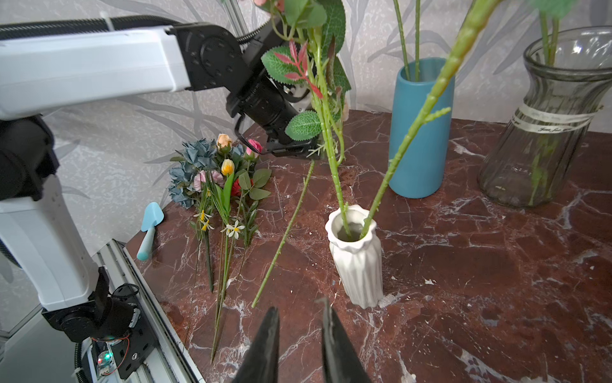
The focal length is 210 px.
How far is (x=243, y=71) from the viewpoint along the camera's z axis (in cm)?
25.7

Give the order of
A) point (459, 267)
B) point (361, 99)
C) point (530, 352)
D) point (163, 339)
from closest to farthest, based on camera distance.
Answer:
point (530, 352)
point (459, 267)
point (163, 339)
point (361, 99)

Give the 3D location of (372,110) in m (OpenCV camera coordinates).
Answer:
(0.232, -0.241, 0.677)

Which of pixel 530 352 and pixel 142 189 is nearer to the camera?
pixel 530 352

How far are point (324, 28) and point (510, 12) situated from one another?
460 millimetres

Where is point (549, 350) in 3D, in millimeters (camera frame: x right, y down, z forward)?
(296, 173, 253)

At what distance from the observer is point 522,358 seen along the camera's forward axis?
0.255 metres

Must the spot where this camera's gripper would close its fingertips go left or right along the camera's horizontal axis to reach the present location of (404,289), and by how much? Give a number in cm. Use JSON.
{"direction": "right", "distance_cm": 16.5}

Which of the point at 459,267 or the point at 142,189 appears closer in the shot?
the point at 459,267

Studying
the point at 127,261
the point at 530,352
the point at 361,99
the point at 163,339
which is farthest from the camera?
the point at 361,99

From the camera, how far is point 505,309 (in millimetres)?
286

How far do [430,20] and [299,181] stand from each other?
436mm

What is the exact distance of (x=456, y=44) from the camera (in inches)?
3.73

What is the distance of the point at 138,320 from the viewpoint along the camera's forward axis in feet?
1.440

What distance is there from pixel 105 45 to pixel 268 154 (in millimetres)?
486

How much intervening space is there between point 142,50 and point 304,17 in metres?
0.178

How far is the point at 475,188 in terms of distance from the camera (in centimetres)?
40.5

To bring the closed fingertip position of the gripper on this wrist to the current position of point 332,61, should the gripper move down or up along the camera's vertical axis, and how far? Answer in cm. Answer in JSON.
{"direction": "up", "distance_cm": 15.0}

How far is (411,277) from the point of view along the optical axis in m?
0.344

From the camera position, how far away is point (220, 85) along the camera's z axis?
0.255 m

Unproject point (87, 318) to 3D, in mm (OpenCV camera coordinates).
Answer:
(-342, 189, 347)

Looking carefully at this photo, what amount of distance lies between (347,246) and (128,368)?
0.462 meters

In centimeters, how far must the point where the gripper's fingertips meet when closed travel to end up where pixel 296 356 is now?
29.2

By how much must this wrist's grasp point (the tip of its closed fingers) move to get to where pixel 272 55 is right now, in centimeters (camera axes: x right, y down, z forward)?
(-2.2, -15.7, 8.3)

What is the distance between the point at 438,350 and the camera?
282mm

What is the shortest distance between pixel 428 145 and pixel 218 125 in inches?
28.41

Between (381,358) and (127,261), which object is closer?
(381,358)
